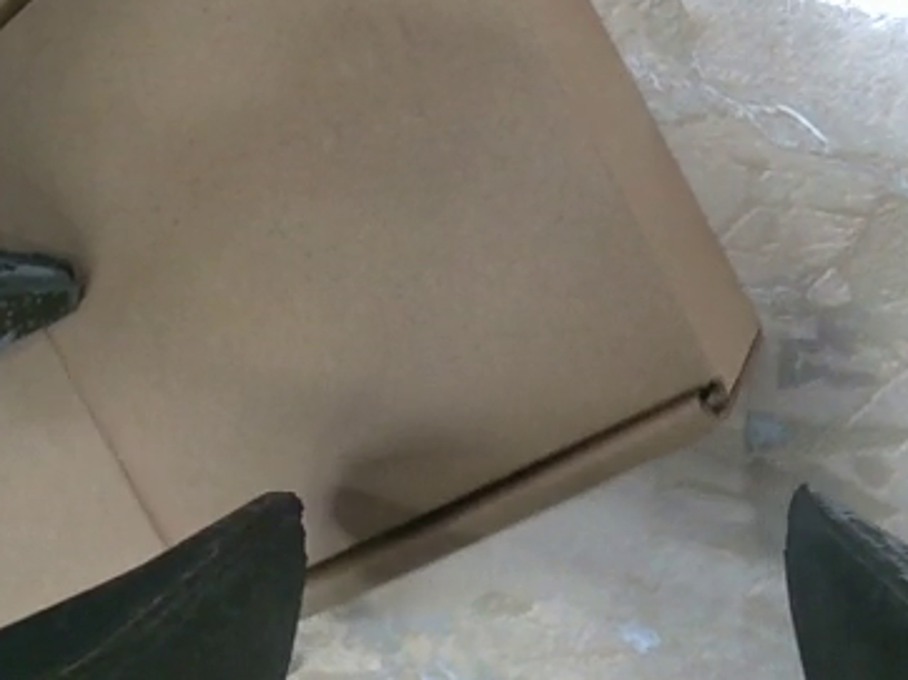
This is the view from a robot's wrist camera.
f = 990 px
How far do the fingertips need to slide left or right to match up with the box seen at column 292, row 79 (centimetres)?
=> 3.6 cm left
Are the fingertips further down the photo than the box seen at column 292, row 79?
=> yes
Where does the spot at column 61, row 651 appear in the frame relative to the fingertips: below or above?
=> below
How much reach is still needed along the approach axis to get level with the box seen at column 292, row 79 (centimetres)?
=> approximately 4.3 cm
